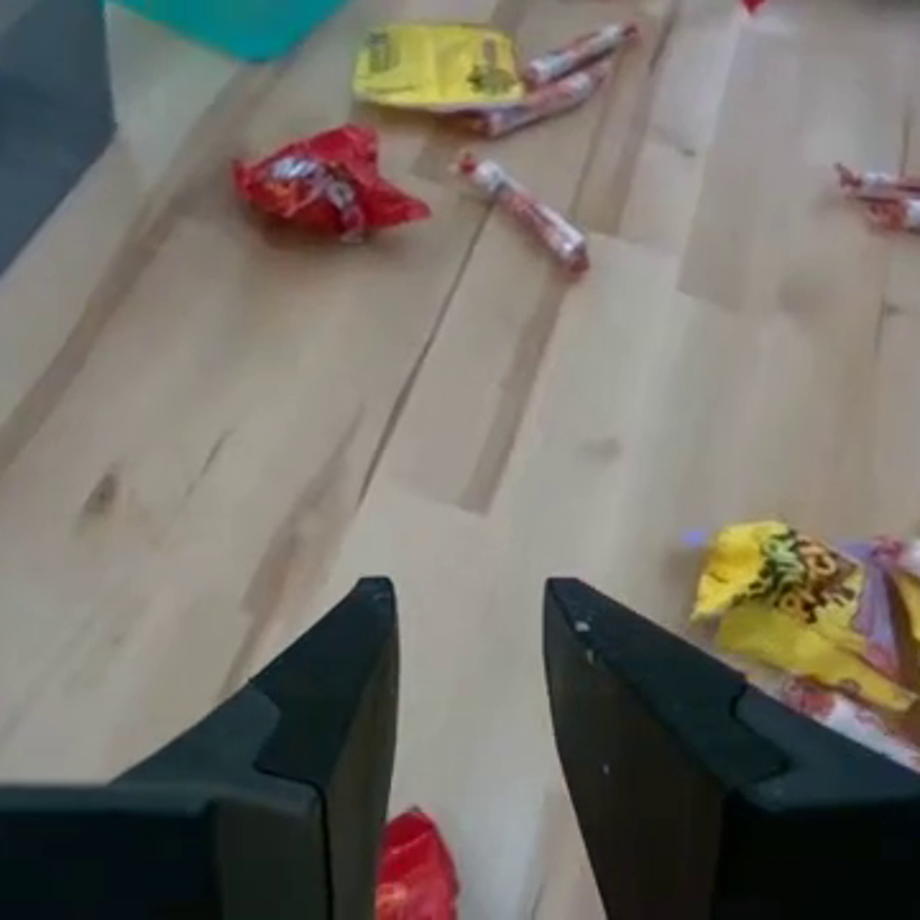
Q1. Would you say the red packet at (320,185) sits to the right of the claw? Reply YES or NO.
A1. NO

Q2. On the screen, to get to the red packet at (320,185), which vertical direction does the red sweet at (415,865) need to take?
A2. up

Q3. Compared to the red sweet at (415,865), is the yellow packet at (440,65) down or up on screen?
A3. up

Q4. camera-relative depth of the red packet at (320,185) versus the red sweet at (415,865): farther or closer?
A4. farther

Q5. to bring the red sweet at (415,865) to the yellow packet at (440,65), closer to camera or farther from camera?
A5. farther

